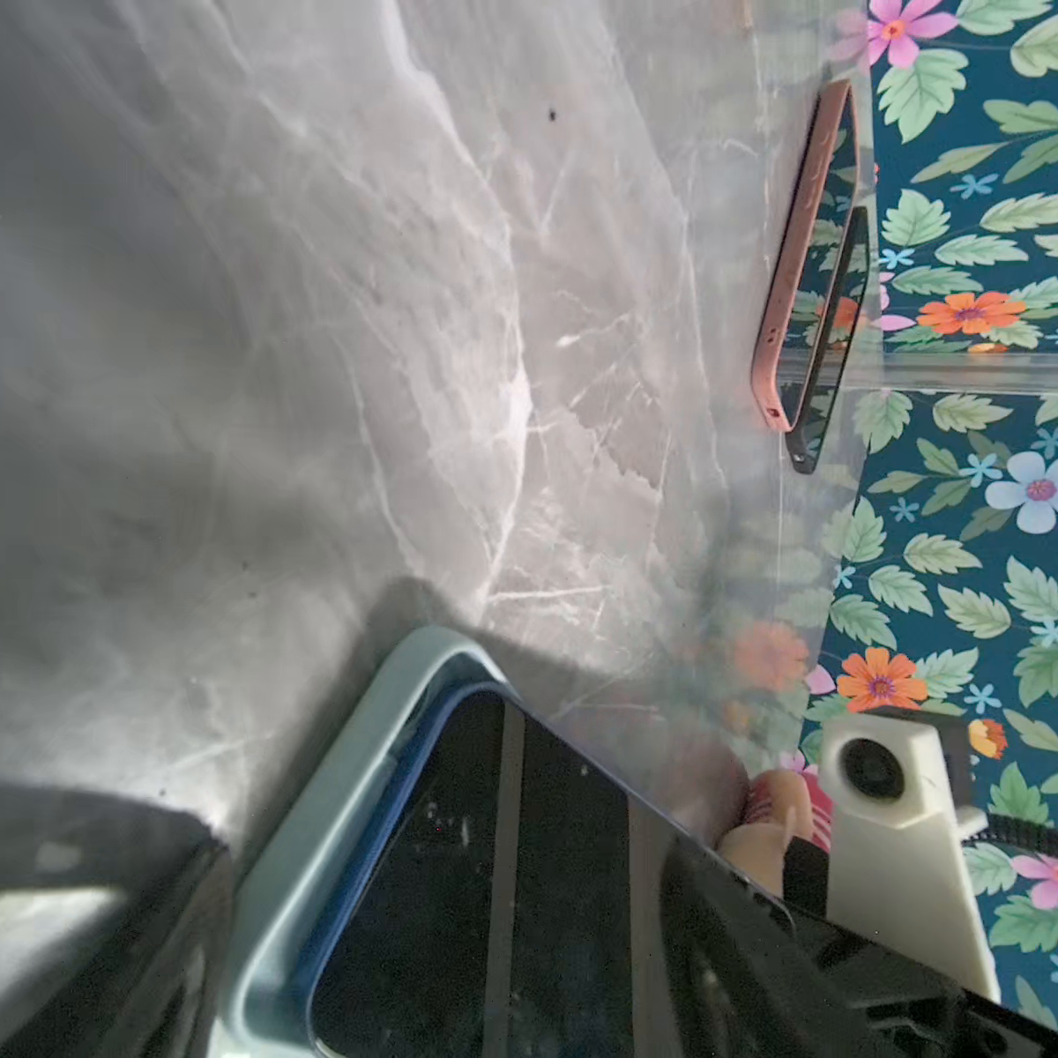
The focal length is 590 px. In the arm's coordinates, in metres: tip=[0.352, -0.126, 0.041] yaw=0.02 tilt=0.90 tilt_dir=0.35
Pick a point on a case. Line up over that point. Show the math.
Case: pixel (316, 825)
Where the gripper would land: (379, 833)
Offset right in the picture ≈ -0.009 m
Offset up in the picture ≈ 0.003 m
Picture right, in the arm's axes = (cos(yaw), sin(yaw)) = (cos(0.02), sin(0.02)) = (1.000, 0.020)
Picture up, in the arm's axes = (-sin(yaw), cos(yaw)) = (-0.020, 1.000)
Move = offset right × picture right + offset up × picture up = -0.009 × (1.000, 0.020) + 0.003 × (-0.020, 1.000) = (-0.009, 0.003) m
Target = tip + move = (0.352, -0.126) + (-0.009, 0.003) = (0.343, -0.123) m
Distance to move = √((-0.009)² + 0.003²) = 0.009 m
Lined up before the move (within 0.02 m)? 0.009 < 0.02, so yes
